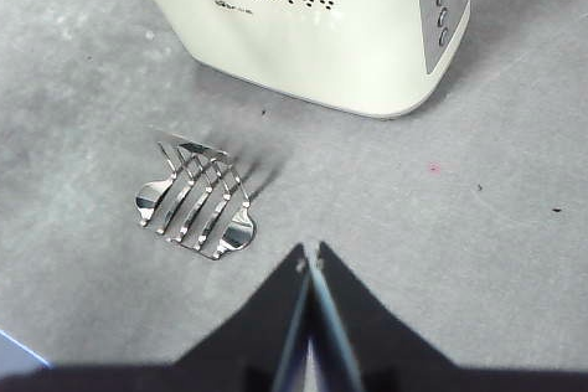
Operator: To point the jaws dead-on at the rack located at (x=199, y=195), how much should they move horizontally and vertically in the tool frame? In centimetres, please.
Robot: 9.3 left, then 13.1 down
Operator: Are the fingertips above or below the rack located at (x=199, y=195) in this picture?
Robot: below
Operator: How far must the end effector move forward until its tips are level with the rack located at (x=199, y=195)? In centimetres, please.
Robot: 31.3
